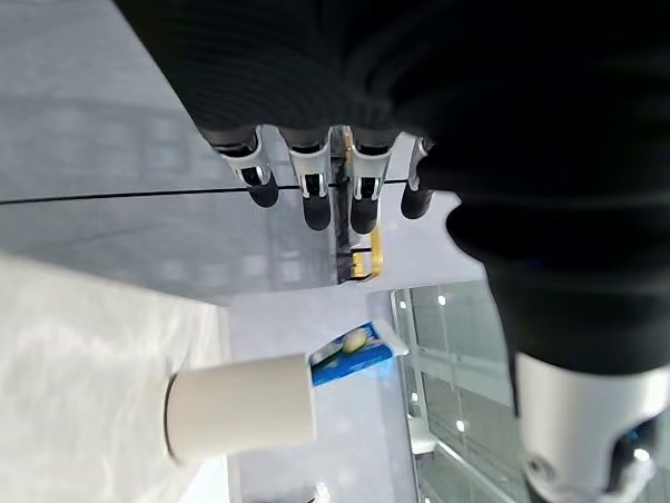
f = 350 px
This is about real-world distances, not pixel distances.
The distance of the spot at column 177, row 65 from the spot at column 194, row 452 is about 13 inches.
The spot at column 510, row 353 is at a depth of 3 inches.
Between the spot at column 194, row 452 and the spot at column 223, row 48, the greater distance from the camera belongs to the spot at column 194, row 452.
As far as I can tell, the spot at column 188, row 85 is 3 inches from the camera.
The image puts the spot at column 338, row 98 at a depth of 3 inches.
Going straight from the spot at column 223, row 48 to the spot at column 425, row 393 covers 28 inches.
